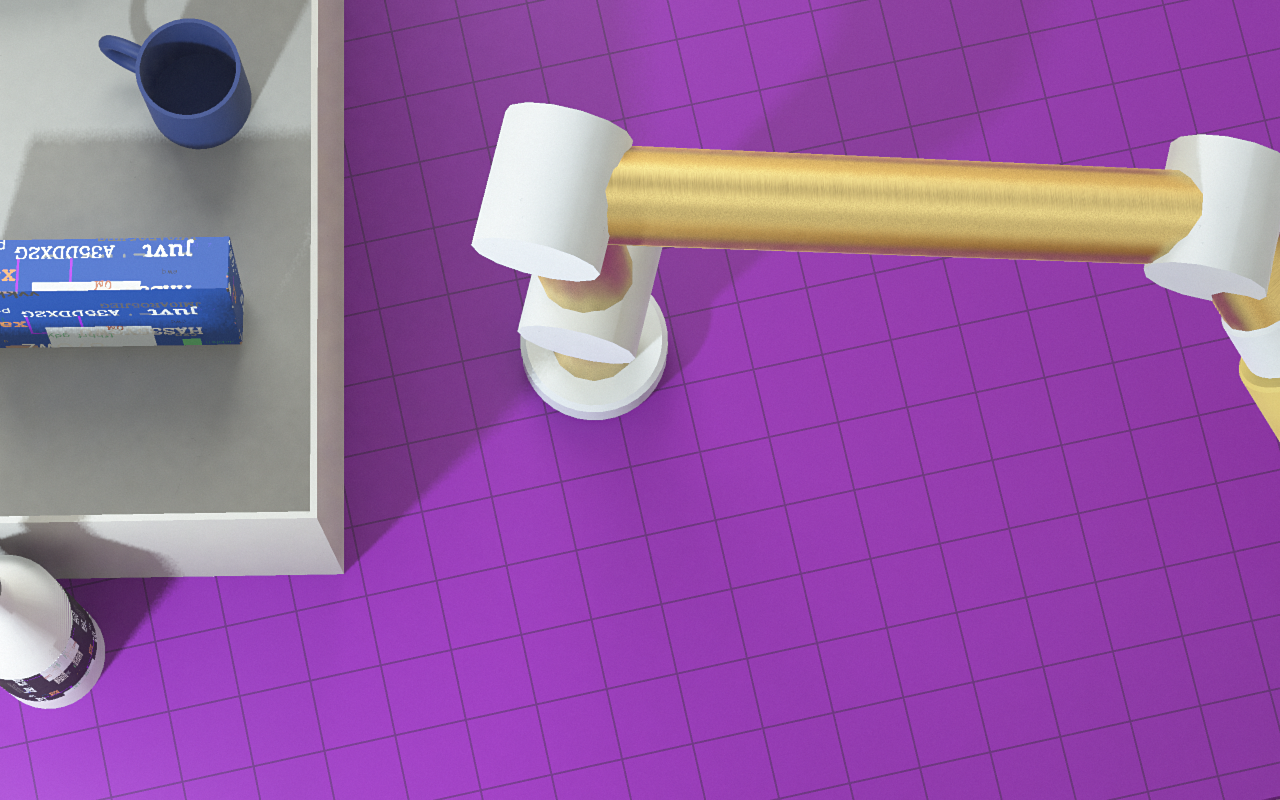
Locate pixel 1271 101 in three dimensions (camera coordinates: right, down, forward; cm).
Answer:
(45.1, -21.3, 256.6)

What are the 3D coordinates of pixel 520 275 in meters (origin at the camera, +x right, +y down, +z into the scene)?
(-0.084, -0.088, 2.538)

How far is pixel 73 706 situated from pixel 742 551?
47.4cm

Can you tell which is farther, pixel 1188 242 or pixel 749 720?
pixel 749 720

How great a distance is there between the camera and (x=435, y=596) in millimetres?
2490

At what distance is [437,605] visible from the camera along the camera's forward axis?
8.165ft

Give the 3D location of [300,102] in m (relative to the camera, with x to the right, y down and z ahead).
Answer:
(-0.242, -0.212, 2.561)

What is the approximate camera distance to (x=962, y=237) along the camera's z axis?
2191mm

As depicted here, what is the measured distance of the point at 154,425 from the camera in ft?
8.241

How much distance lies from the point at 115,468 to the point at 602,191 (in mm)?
547

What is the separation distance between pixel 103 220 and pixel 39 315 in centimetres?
10.8

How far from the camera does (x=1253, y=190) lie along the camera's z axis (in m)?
2.232

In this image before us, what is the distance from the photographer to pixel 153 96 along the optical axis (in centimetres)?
255.8

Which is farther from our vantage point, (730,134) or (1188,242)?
(730,134)

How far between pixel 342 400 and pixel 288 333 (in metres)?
0.065

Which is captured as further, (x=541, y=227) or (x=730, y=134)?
(x=730, y=134)

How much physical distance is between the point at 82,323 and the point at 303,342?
0.510 ft

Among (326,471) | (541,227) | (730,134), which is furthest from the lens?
(730,134)

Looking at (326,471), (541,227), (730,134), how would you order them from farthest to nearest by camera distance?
(730,134) > (326,471) > (541,227)

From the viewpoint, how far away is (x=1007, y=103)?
2.566 m

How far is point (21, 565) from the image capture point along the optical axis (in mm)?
2289

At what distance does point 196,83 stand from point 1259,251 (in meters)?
0.785

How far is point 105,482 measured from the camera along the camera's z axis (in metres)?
2.503
